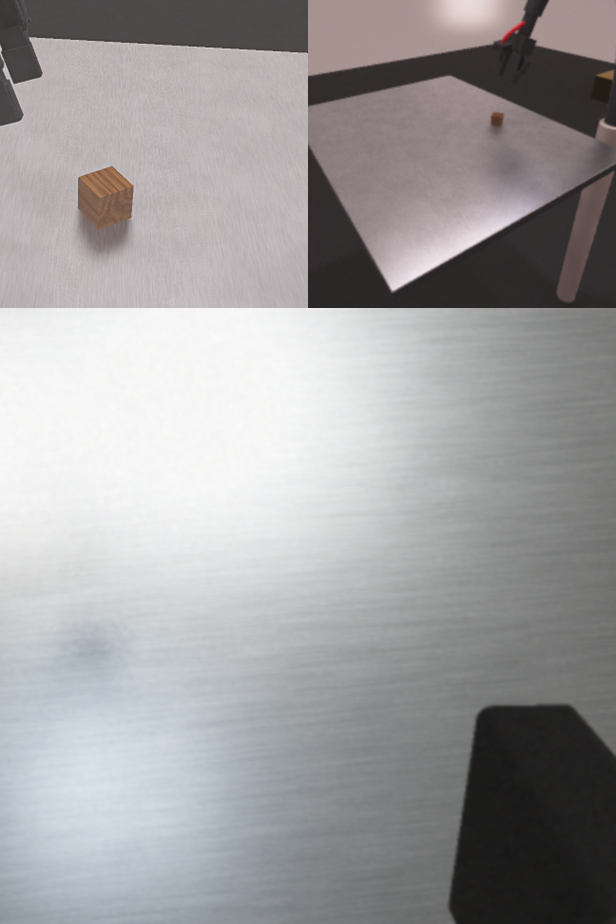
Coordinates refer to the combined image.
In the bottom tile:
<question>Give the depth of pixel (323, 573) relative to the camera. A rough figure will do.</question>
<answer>10 inches.</answer>
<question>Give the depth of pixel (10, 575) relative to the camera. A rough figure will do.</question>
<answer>9 inches.</answer>
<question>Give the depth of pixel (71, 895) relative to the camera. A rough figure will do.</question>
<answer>10 inches.</answer>
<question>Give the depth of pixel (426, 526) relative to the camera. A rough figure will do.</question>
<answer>10 inches.</answer>
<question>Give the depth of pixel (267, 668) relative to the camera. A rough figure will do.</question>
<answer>10 inches.</answer>
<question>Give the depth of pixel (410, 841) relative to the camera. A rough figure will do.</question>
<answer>11 inches.</answer>
